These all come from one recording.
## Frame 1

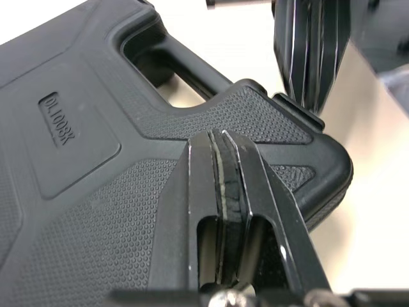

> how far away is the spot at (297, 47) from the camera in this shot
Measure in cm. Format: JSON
{"result_cm": 12.1}
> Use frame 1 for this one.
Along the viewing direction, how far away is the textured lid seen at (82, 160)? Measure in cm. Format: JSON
{"result_cm": 12.5}
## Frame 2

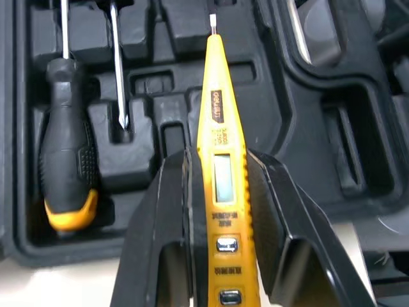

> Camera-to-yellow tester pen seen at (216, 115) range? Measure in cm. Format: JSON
{"result_cm": 9.6}
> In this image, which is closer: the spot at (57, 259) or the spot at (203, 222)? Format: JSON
{"result": "spot at (203, 222)"}
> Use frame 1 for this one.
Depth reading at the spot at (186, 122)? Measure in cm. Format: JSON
{"result_cm": 12.4}
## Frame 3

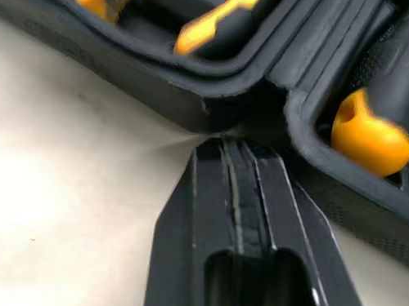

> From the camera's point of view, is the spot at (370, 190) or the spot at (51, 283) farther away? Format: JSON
{"result": "spot at (51, 283)"}
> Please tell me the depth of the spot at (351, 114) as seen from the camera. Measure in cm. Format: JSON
{"result_cm": 7.7}
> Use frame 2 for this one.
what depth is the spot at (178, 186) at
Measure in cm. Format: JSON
{"result_cm": 6.8}
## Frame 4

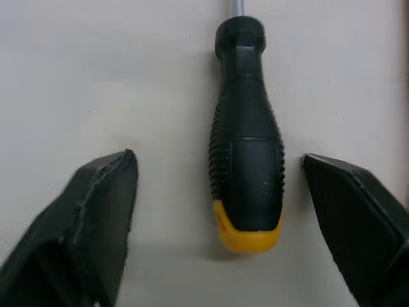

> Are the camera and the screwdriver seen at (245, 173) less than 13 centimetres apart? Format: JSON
{"result": true}
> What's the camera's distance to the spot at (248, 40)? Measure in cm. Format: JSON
{"result_cm": 9.6}
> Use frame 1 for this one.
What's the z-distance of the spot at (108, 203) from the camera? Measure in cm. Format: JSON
{"result_cm": 10.8}
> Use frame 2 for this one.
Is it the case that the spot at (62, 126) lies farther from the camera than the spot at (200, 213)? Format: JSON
{"result": true}
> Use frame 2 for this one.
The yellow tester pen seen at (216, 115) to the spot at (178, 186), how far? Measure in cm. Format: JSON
{"result_cm": 3.8}
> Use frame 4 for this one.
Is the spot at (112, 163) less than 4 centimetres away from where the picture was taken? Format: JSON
{"result": false}
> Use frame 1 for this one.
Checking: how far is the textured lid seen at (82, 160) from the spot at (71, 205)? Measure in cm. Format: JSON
{"result_cm": 2.4}
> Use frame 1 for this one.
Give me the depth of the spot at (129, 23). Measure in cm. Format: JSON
{"result_cm": 17.2}
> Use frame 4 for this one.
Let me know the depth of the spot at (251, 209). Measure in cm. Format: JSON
{"result_cm": 7.8}
